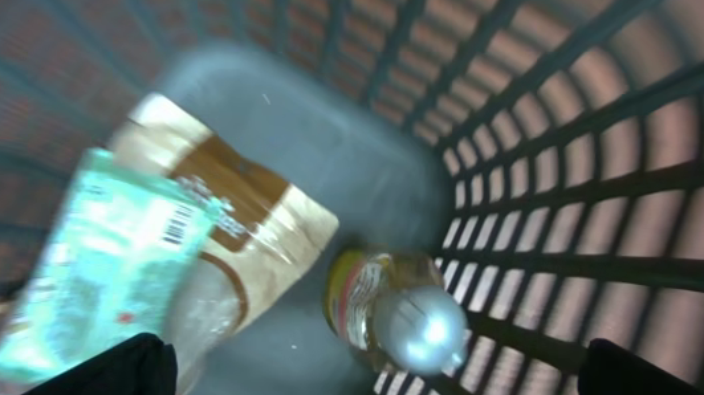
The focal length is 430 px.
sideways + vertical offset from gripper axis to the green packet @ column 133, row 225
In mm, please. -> Left: 136 mm; down: 47 mm.
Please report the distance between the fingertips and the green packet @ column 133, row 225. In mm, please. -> 205 mm.
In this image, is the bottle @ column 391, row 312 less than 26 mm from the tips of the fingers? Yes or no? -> No.
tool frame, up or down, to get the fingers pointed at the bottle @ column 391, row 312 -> Down.
